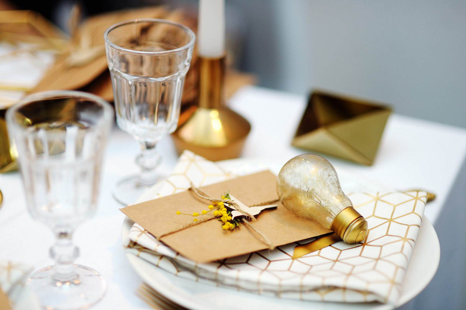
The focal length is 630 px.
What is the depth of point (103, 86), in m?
0.736
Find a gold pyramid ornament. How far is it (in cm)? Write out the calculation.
Pixel: (342, 127)
Edge pixels: (299, 123), (382, 131)
Size in pixels = √((382 - 299)² + (131 - 123)²) = 83 px
Physical size ≈ 9.8 cm
Depth = focal length · physical size / size in pixels = 630 · 9.8 / 83 = 74.4 cm
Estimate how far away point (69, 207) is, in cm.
47.4
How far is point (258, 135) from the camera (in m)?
0.779
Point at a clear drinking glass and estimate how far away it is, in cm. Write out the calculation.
Pixel: (147, 88)
Edge pixels: (133, 202), (153, 18)
Size in pixels = √((153 - 133)² + (202 - 18)²) = 185 px
Physical size ≈ 17.7 cm
Depth = focal length · physical size / size in pixels = 630 · 17.7 / 185 = 60.3 cm
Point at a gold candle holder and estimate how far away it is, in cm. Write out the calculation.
Pixel: (212, 119)
Edge pixels: (212, 58), (213, 160)
Size in pixels = √((213 - 212)² + (160 - 58)²) = 102 px
Physical size ≈ 11.0 cm
Depth = focal length · physical size / size in pixels = 630 · 11.0 / 102 = 67.9 cm
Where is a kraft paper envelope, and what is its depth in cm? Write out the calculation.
Pixel: (211, 230)
Edge pixels: (129, 218), (329, 230)
Size in pixels = √((329 - 129)² + (230 - 218)²) = 200 px
Physical size ≈ 16.8 cm
Depth = focal length · physical size / size in pixels = 630 · 16.8 / 200 = 52.9 cm
